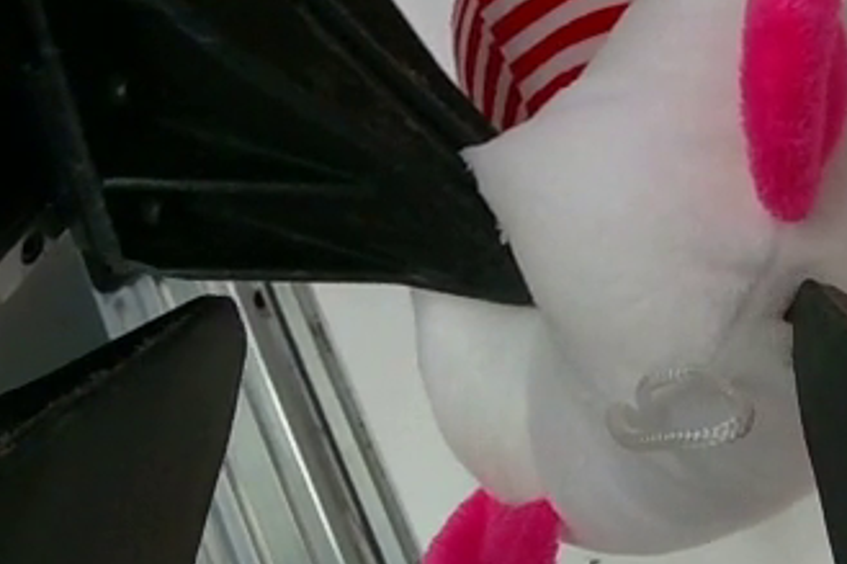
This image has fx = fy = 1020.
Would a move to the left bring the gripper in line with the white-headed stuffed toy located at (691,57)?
no
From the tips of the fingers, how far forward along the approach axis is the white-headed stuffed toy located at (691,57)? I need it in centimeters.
Moving straight along its axis, the tool tip reaches the level of the white-headed stuffed toy located at (691,57) after 3.3cm.
